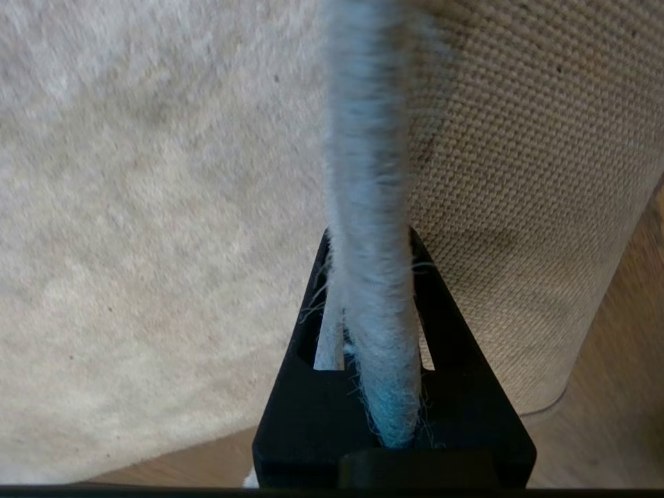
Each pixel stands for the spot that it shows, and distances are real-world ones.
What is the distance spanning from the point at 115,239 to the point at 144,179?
6.8 cm

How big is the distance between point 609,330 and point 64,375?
0.541m

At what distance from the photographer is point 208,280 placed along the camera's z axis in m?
0.367

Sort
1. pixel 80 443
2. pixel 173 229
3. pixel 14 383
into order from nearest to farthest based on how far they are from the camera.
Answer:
pixel 173 229, pixel 14 383, pixel 80 443

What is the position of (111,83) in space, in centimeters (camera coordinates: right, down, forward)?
(-12.5, -9.4, 25.8)

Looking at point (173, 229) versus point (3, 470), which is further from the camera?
point (3, 470)

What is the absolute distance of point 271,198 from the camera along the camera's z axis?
306 millimetres

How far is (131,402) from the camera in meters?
0.523

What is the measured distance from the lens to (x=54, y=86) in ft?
0.858

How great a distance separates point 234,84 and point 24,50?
116 millimetres

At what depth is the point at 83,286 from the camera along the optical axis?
382mm

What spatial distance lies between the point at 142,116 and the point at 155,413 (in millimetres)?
394

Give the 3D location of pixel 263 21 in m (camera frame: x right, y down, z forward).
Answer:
(-0.034, -0.115, 0.230)

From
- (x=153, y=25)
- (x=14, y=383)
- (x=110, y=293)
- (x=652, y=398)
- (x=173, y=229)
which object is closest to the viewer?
(x=153, y=25)

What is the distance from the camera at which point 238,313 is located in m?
0.394

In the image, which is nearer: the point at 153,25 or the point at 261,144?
the point at 153,25

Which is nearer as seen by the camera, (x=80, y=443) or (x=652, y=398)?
(x=652, y=398)

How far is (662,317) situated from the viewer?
1.192 feet

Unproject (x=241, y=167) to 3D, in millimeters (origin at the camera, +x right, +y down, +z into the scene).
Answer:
(-57, -52, 290)

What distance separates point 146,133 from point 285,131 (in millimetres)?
87

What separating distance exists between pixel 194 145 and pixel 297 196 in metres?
0.071

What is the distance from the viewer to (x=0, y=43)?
0.808ft

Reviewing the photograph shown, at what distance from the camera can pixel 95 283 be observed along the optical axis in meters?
0.380
